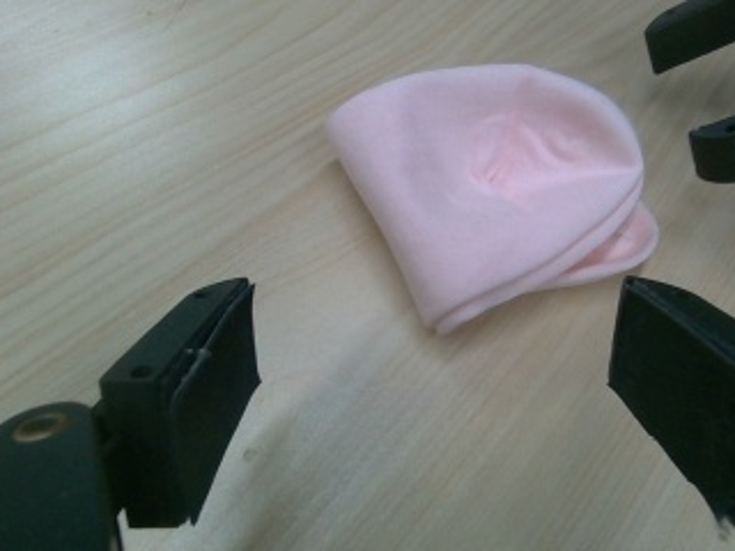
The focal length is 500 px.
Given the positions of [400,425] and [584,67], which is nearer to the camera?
[400,425]

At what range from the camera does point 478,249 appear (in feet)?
0.472

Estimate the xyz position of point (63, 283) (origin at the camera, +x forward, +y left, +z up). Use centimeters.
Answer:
(15.4, 9.3, -0.2)

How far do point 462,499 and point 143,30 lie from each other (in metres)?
0.222

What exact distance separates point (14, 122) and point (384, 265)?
5.69 inches

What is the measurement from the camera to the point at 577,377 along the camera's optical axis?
0.153 meters

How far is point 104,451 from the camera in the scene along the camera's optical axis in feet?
0.216

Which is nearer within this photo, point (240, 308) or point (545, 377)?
point (240, 308)

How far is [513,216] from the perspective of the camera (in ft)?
0.500

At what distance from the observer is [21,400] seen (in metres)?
0.136

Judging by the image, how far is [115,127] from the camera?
18.7cm

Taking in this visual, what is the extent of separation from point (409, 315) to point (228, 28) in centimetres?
15.7

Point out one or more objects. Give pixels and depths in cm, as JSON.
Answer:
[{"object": "sock", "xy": [499, 182], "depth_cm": 17.2}]

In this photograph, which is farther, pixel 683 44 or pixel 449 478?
pixel 683 44

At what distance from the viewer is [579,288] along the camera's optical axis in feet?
0.557

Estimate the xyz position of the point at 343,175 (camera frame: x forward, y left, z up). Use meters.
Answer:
(0.185, 0.009, 0.037)

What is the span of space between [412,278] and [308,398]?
4.6cm

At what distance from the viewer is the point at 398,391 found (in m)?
0.146
